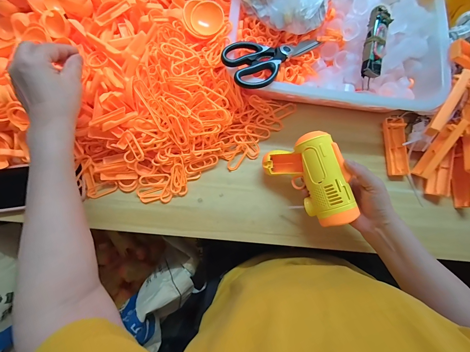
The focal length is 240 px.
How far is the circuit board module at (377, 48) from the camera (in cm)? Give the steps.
Edges: (386, 6), (366, 89)
True span parallel to the image plane ≈ 14.4 cm
Span in the image = √((386 − 366)² + (89 − 6)²) = 85 px
Depth = focal length × true span ÷ span in the image = 240 × 14.4 ÷ 85 = 40.7 cm
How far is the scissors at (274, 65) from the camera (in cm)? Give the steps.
Edges: (223, 50), (316, 47)
True span parallel to the image plane ≈ 15.4 cm
Span in the image = √((316 − 223)² + (50 − 47)²) = 93 px
Depth = focal length × true span ÷ span in the image = 240 × 15.4 ÷ 93 = 39.7 cm
